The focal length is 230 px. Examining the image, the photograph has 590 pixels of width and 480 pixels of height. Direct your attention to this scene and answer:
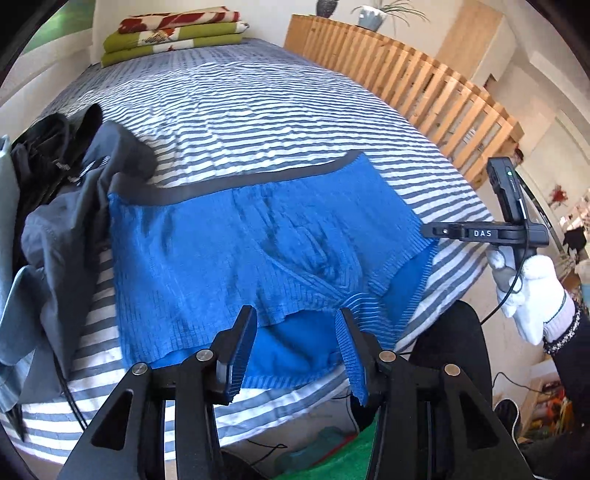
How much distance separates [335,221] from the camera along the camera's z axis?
30.3 centimetres

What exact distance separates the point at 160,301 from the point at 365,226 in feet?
0.916

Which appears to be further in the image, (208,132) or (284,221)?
(208,132)

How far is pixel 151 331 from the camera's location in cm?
18.5

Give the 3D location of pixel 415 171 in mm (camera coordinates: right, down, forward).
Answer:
(276, -189, 455)

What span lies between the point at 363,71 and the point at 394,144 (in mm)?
492

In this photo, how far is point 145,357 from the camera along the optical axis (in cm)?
17.1

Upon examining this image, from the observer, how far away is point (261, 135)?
385 millimetres

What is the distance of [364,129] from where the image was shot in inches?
19.61

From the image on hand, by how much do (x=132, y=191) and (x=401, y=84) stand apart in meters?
0.849

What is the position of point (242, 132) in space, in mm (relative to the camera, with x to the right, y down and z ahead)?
(-102, -226, 378)

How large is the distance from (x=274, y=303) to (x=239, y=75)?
0.714 meters

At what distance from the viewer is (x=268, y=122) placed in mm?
415

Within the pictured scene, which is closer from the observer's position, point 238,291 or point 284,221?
point 238,291

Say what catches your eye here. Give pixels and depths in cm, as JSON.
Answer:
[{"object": "striped quilt", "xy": [257, 110], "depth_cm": 43.2}, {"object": "grey waistband", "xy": [229, 184], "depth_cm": 30.3}, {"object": "wooden slatted rail", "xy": [405, 77], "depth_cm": 54.4}]

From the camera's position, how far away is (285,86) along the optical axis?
0.545 metres

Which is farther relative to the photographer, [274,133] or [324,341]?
[274,133]

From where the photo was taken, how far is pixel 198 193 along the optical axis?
0.283 meters
